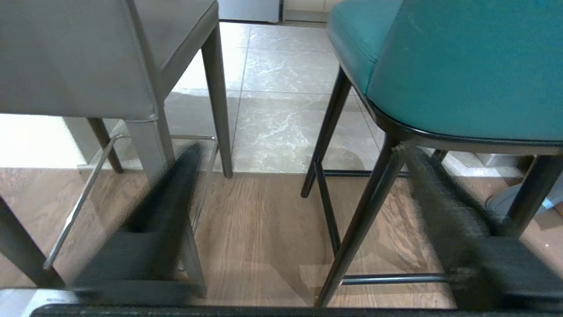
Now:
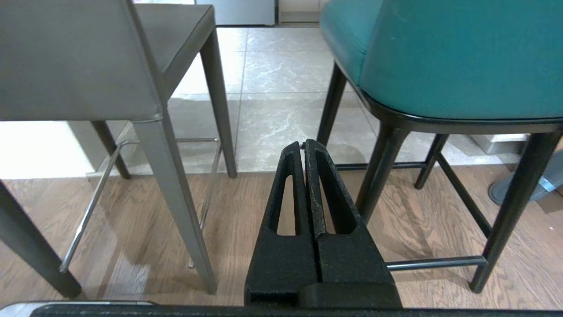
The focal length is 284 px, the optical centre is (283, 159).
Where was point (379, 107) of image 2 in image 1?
[385, 119]
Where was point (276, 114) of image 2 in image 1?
[275, 114]
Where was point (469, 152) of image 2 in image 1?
[468, 164]
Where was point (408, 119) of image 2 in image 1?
[414, 133]
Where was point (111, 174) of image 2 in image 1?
[103, 168]
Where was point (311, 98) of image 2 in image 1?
[312, 99]
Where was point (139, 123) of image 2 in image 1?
[132, 122]
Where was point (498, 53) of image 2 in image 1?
[517, 72]
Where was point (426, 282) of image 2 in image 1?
[420, 295]
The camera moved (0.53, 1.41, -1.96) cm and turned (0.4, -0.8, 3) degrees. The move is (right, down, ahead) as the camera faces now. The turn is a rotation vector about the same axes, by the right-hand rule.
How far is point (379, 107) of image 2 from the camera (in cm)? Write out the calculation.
Match in image 1: (385, 119)
Lens distortion: small
Corrected for the turn = (385, 119) rotated by (-0.4, 0.8, -3) degrees = (387, 115)
Shift in x = 387 - 379 = 8 px, too small to triangulate
Depth: about 39.0 cm
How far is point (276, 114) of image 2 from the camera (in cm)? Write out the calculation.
Match in image 1: (275, 114)
Lens distortion: small
Corrected for the turn = (275, 114) rotated by (-0.4, 0.8, -3) degrees = (277, 116)
Shift in y = 116 - 114 = 2 px, too small to triangulate
Depth: about 133.8 cm
